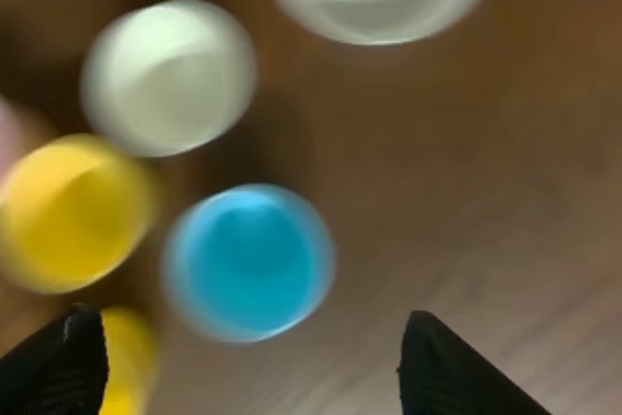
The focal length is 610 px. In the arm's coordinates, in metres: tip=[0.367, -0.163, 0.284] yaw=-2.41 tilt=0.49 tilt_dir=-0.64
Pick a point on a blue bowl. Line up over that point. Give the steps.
Blue bowl: at (247, 260)
Spot straight below the gripper: (294, 217)
Offset right in the picture ≈ -0.030 m
Offset up in the picture ≈ -0.029 m
Picture right, in the arm's axes = (cos(yaw), sin(yaw)) = (cos(-2.41), sin(-2.41)) = (-0.744, -0.668)
Picture up, in the arm's axes = (-sin(yaw), cos(yaw)) = (0.668, -0.744)
Move = offset right × picture right + offset up × picture up = -0.030 × (-0.744, -0.668) + (-0.029) × (0.668, -0.744) = (0.003, 0.042) m
Goal = tip + move = (0.367, -0.163) + (0.003, 0.042) = (0.370, -0.121) m
Length of the move = √(0.003² + 0.042²) = 0.042 m
Lined up before moving (within 0.02 m)? 0.042 ≥ 0.02, so no
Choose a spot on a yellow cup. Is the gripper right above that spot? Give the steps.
Yellow cup: at (73, 215)
Spot straight below the gripper: (294, 217)
Offset right in the picture ≈ -0.125 m
Offset up in the picture ≈ 0.002 m
Picture right, in the arm's axes = (cos(yaw), sin(yaw)) = (cos(-2.41), sin(-2.41)) = (-0.744, -0.668)
Picture up, in the arm's axes = (-sin(yaw), cos(yaw)) = (0.668, -0.744)
Move = offset right × picture right + offset up × picture up = -0.125 × (-0.744, -0.668) + 0.002 × (0.668, -0.744) = (0.094, 0.082) m
Goal = tip + move = (0.367, -0.163) + (0.094, 0.082) = (0.461, -0.081) m
Length of the move = √(0.094² + 0.082²) = 0.125 m
Lined up (within 0.02 m)? 0.125 ≥ 0.02, so no
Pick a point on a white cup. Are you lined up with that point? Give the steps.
White cup: at (169, 66)
Spot straight below the gripper: (294, 217)
Offset right in the picture ≈ -0.070 m
Offset up in the picture ≈ 0.087 m
Picture right, in the arm's axes = (cos(yaw), sin(yaw)) = (cos(-2.41), sin(-2.41)) = (-0.744, -0.668)
Picture up, in the arm's axes = (-sin(yaw), cos(yaw)) = (0.668, -0.744)
Move = offset right × picture right + offset up × picture up = -0.070 × (-0.744, -0.668) + 0.087 × (0.668, -0.744) = (0.110, -0.018) m
Goal = tip + move = (0.367, -0.163) + (0.110, -0.018) = (0.477, -0.181) m
Length of the move = √(0.110² + (-0.018)²) = 0.111 m
Lined up (within 0.02 m)? 0.111 ≥ 0.02, so no
